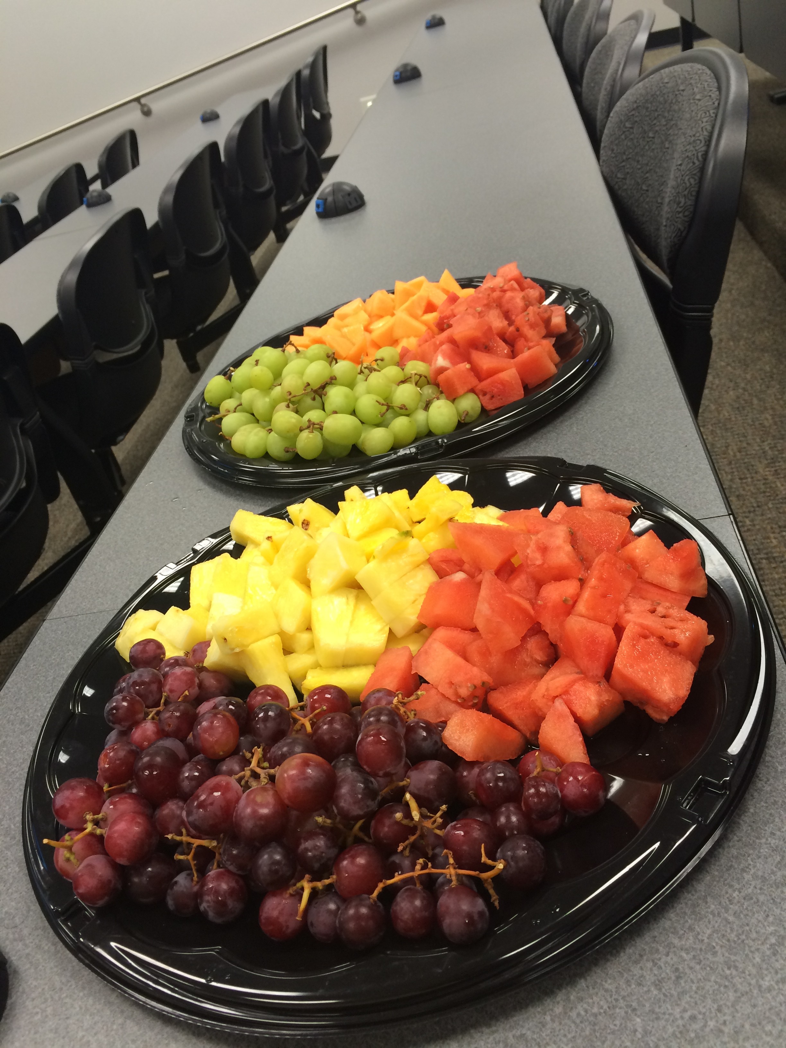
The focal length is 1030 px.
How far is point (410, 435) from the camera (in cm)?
81.8
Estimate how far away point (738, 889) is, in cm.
48.9
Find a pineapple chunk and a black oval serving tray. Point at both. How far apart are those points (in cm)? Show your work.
Pineapple chunk: at (332, 624), depth ≈ 62.9 cm
Black oval serving tray: at (525, 930), depth ≈ 47.9 cm
Offset in the image plane ≈ 16.1 cm
Depth offset = 62.9 - 47.9 = 15.0 cm
Distance = √(offset in the image plane² + depth offset²) = √(16.1² + 15.0²) = 22.0 cm
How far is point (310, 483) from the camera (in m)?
0.812
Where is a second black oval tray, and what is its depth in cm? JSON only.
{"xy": [462, 440], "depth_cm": 79.3}
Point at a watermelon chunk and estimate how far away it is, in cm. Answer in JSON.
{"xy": [651, 674], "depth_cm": 54.4}
